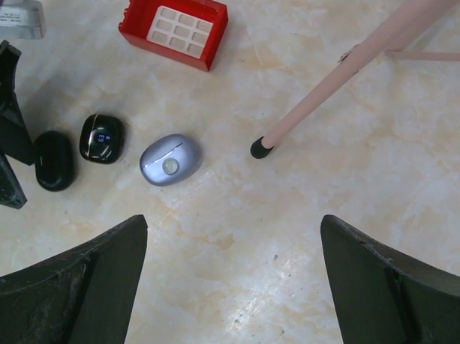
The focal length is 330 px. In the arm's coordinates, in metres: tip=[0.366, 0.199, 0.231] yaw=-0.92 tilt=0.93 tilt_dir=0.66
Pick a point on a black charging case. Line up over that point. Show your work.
Black charging case: pixel (53, 145)
Going straight down, the gripper lands at: (238, 207)
Gap right in the picture ≈ -0.200 m
Gap up in the picture ≈ 0.066 m
Picture right, in the arm's axes = (cos(yaw), sin(yaw)) = (cos(-0.92), sin(-0.92)) = (0.606, -0.796)
Picture up, in the arm's axes = (-sin(yaw), cos(yaw)) = (0.796, 0.606)
Move = gap right * picture right + gap up * picture up = -0.200 * (0.606, -0.796) + 0.066 * (0.796, 0.606) = (-0.069, 0.199) m
Goal = tip + move = (0.366, 0.199) + (-0.069, 0.199) = (0.297, 0.398) m
Length of the move = sqrt((-0.069)^2 + 0.199^2) = 0.211 m
Lined up to begin with (within 0.02 m)? 0.211 >= 0.02, so no
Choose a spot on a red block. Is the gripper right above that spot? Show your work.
Red block: pixel (177, 35)
Going straight down, the gripper lands at: (238, 207)
Gap right in the picture ≈ -0.071 m
Gap up in the picture ≈ 0.195 m
Picture right, in the arm's axes = (cos(yaw), sin(yaw)) = (cos(-0.92), sin(-0.92)) = (0.606, -0.796)
Picture up, in the arm's axes = (-sin(yaw), cos(yaw)) = (0.796, 0.606)
Move = gap right * picture right + gap up * picture up = -0.071 * (0.606, -0.796) + 0.195 * (0.796, 0.606) = (0.112, 0.175) m
Goal = tip + move = (0.366, 0.199) + (0.112, 0.175) = (0.478, 0.374) m
Length of the move = sqrt(0.112^2 + 0.175^2) = 0.208 m
Lined up (within 0.02 m)? 0.208 >= 0.02, so no
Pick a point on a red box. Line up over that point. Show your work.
Red box: pixel (212, 9)
Going straight down, the gripper lands at: (238, 207)
Gap right in the picture ≈ -0.029 m
Gap up in the picture ≈ 0.212 m
Picture right, in the arm's axes = (cos(yaw), sin(yaw)) = (cos(-0.92), sin(-0.92)) = (0.606, -0.796)
Picture up, in the arm's axes = (-sin(yaw), cos(yaw)) = (0.796, 0.606)
Move = gap right * picture right + gap up * picture up = -0.029 * (0.606, -0.796) + 0.212 * (0.796, 0.606) = (0.151, 0.152) m
Goal = tip + move = (0.366, 0.199) + (0.151, 0.152) = (0.517, 0.351) m
Length of the move = sqrt(0.151^2 + 0.152^2) = 0.214 m
Lined up to begin with (within 0.02 m)? 0.214 >= 0.02, so no
